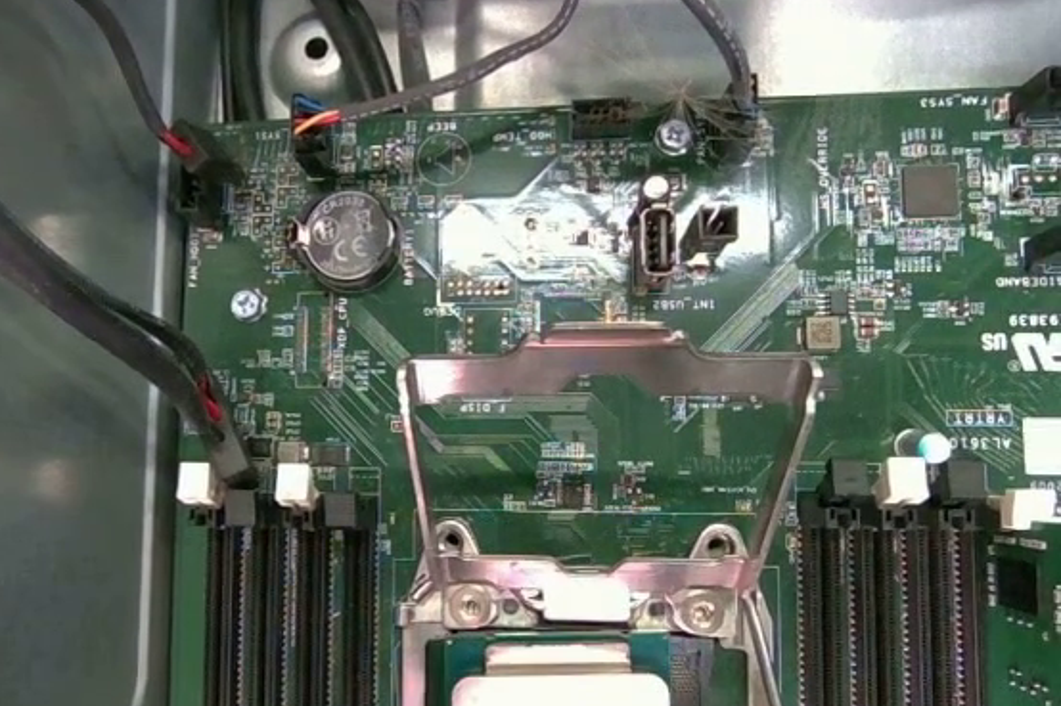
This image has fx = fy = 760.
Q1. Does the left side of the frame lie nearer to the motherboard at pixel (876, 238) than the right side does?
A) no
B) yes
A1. A

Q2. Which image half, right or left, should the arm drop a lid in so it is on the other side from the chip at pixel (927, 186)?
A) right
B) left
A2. B

